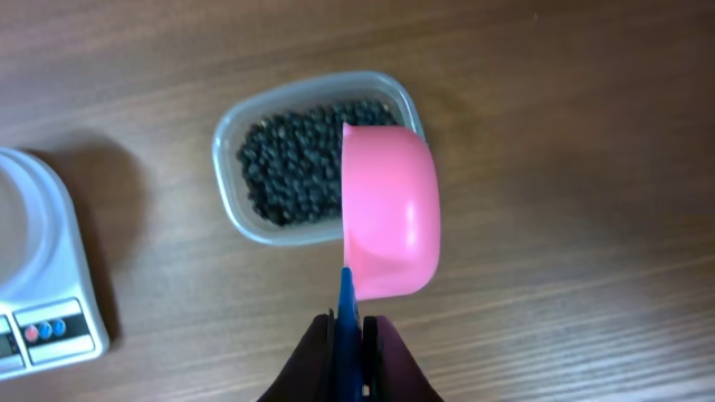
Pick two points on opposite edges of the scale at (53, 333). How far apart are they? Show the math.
True size ≈ 18.8 cm
Edge pixels: (54, 173), (54, 367)
Size in pixels = 367 - 173 = 194 px
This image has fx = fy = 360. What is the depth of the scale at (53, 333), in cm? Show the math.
Distance from the camera = focal length × true size / size in pixels = 360 × 18.8 / 194 = 34.9 cm
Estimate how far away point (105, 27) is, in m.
0.361
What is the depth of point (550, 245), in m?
0.338
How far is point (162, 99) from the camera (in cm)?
35.8
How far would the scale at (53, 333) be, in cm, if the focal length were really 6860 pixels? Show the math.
Distance from the camera = focal length × true size / size in pixels = 6860 × 18.8 / 194 = 664.8 cm
